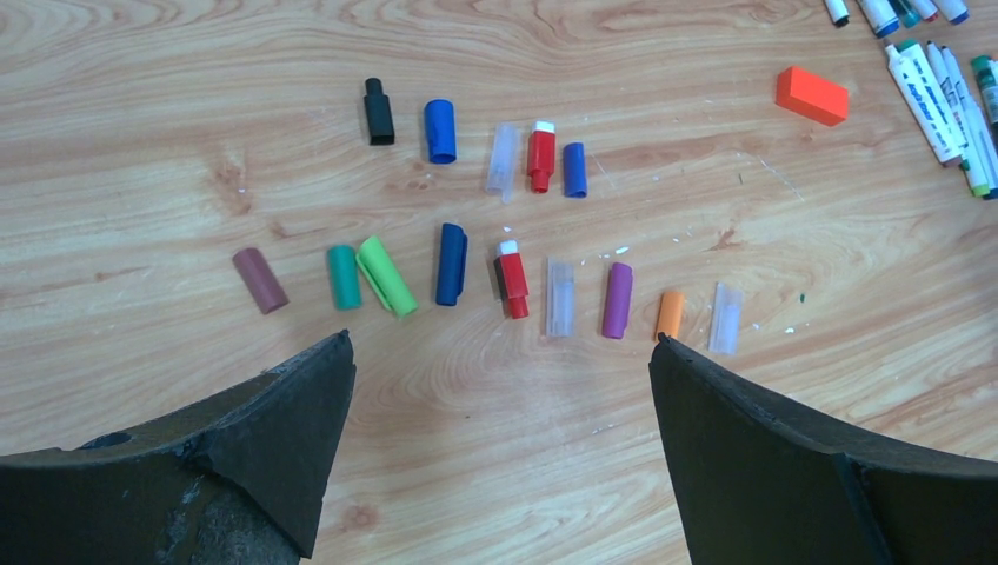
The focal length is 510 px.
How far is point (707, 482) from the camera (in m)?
0.108
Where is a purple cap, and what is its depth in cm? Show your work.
Pixel: (621, 276)
Edge pixels: (613, 338), (622, 263)
Span in pixels = √((622 − 613)² + (338 − 263)²) = 76 px
Physical span ≈ 4.2 cm
Depth = focal length × physical span ÷ span in pixels = 510 × 4.2 ÷ 76 = 28.2 cm
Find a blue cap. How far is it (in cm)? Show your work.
Pixel: (573, 153)
Edge pixels: (573, 142), (576, 197)
Span in pixels = √((576 − 573)² + (197 − 142)²) = 55 px
Physical span ≈ 3.2 cm
Depth = focal length × physical span ÷ span in pixels = 510 × 3.2 ÷ 55 = 29.7 cm
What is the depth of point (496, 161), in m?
0.279
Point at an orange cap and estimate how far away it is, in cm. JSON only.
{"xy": [670, 311], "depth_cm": 29.1}
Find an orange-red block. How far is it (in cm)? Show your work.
Pixel: (812, 97)
Edge pixels: (778, 82), (848, 111)
Span in pixels = √((848 − 778)² + (111 − 82)²) = 76 px
Physical span ≈ 5.5 cm
Depth = focal length × physical span ÷ span in pixels = 510 × 5.5 ÷ 76 = 36.9 cm
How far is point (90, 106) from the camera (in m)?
0.234
